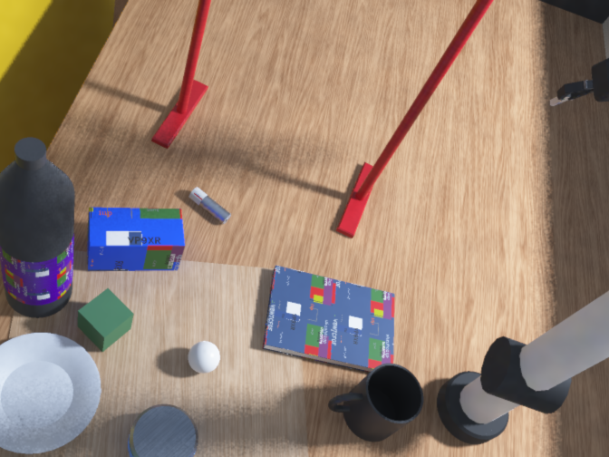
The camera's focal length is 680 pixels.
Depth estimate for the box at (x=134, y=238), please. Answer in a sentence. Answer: Judging by eye, the box at (x=134, y=238) is 919 millimeters from the camera.
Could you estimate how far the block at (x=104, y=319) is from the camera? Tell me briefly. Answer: The depth at the block at (x=104, y=319) is 869 millimeters.
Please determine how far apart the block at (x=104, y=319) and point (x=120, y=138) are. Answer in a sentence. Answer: In the real scene, the block at (x=104, y=319) and point (x=120, y=138) are separated by 349 millimeters, point to point.
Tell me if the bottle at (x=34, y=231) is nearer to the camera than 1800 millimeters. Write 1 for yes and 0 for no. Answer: 1
